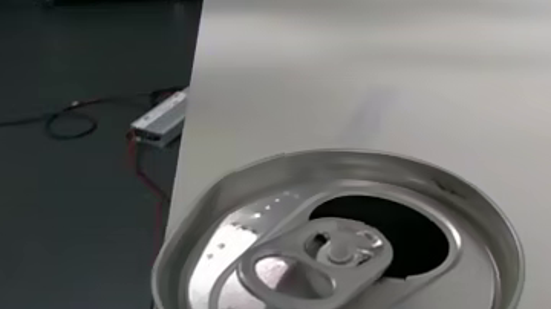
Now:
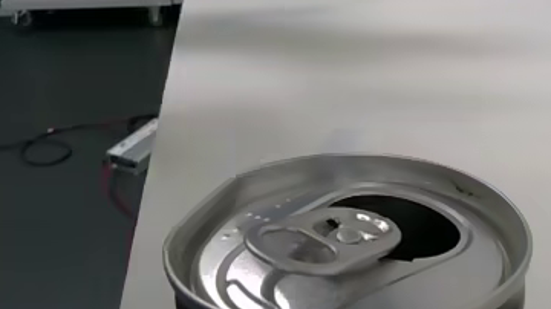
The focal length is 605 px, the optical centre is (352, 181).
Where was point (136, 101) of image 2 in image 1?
[158, 75]
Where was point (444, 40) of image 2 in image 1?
[477, 2]
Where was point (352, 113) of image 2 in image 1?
[386, 75]
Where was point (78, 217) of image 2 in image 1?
[105, 190]
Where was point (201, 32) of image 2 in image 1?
out of view
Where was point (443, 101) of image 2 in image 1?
[479, 62]
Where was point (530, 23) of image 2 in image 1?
out of view
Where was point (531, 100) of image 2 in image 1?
out of view
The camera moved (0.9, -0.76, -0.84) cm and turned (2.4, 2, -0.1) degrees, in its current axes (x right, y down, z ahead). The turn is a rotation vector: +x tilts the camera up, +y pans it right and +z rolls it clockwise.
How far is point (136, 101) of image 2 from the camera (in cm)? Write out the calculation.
Same point in image 1: (158, 75)
Lens distortion: small
Corrected for the turn = (158, 75) rotated by (-2.4, -2, 0.1) degrees = (136, 99)
Disparity in y = 99 − 101 = -2 px, too small to triangulate
Estimated depth ≈ 241.8 cm
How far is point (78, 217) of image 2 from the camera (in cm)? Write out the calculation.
Same point in image 1: (105, 190)
Lens distortion: small
Corrected for the turn = (105, 190) rotated by (-2.4, -2, 0.1) degrees = (80, 215)
Disparity in x = 80 − 78 = 2 px, too small to triangulate
Estimated depth ≈ 171.7 cm
